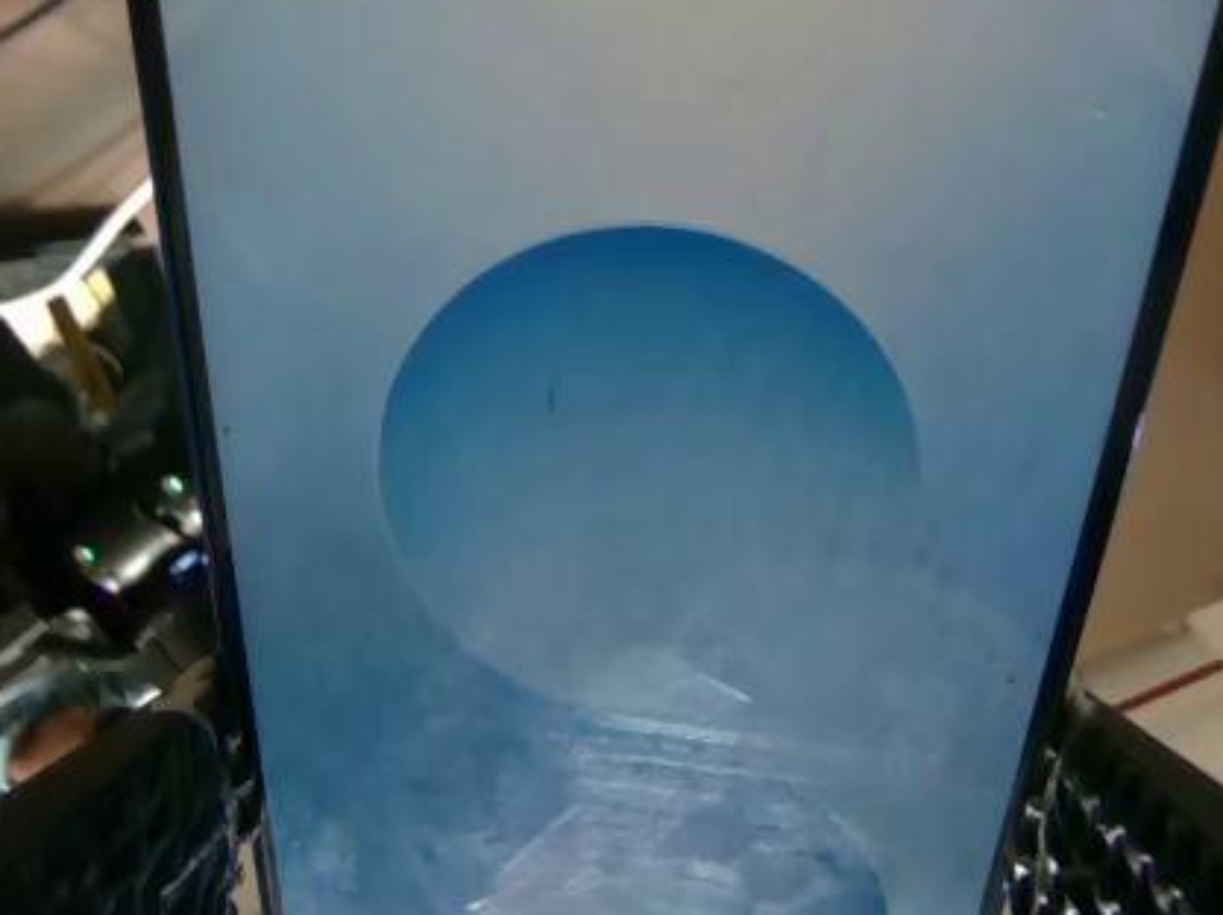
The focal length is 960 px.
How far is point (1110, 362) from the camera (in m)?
0.074
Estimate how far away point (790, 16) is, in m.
0.065
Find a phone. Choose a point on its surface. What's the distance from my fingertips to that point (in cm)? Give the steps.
Where the fingertips would meet: at (637, 728), depth ≈ 9.5 cm
Phone: at (681, 159), depth ≈ 6.9 cm
Ahead = object depth - fingertip depth = 6.9 - 9.5 = -2.6 cm
Right of the fingertips ≈ 0.3 cm
Down from the fingertips ≈ -5.0 cm
Total distance = √(ahead² + right² + down²) = √((-2.6)² + 0.3² + (-5.0)²) = 5.6 cm
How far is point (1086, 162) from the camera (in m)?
0.068
